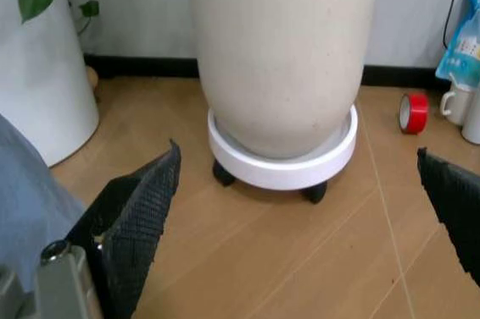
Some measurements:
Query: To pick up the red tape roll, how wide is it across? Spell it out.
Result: Eight centimetres
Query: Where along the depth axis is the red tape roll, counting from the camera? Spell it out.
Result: Eighty-two centimetres
